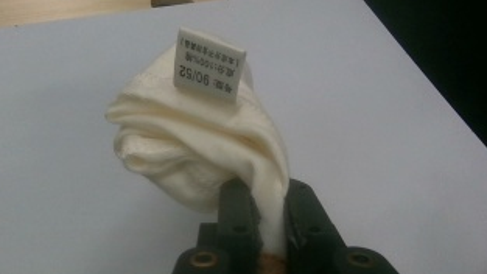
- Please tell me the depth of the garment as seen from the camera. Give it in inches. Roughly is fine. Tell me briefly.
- The depth is 4 in.
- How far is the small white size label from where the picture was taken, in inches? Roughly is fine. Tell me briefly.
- Roughly 4 in.
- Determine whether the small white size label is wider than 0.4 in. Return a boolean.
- true
